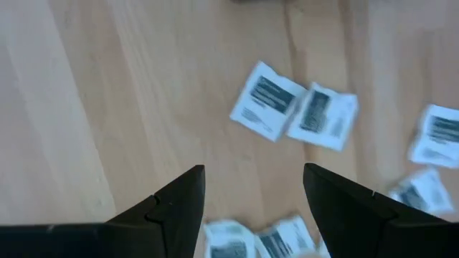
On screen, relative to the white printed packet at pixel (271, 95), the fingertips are lower.
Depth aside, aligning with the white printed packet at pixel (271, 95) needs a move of 1 in right and 1 in up.
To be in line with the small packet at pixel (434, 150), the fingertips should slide 7 in right.
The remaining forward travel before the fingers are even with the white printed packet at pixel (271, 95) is 4 in.
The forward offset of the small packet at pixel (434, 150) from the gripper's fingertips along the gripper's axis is 4 in.
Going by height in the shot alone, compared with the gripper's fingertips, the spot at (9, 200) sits lower.
